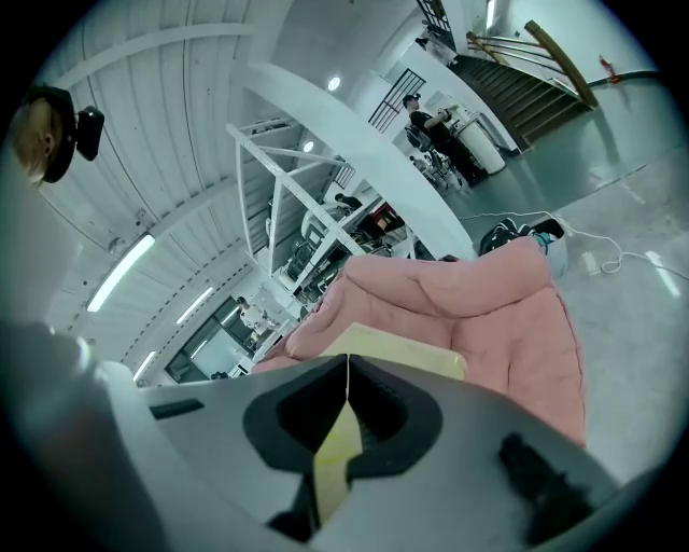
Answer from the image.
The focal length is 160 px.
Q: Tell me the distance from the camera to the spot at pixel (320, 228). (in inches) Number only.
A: 40.9
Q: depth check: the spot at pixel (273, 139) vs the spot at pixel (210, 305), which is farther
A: spot at pixel (210, 305)
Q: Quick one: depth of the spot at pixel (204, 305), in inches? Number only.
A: 135.6
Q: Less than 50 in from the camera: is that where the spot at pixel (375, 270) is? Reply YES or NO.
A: YES
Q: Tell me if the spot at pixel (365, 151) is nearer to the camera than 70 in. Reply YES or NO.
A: YES
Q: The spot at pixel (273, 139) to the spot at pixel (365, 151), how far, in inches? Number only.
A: 27.2
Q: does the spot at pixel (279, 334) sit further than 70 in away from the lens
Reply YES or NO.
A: YES
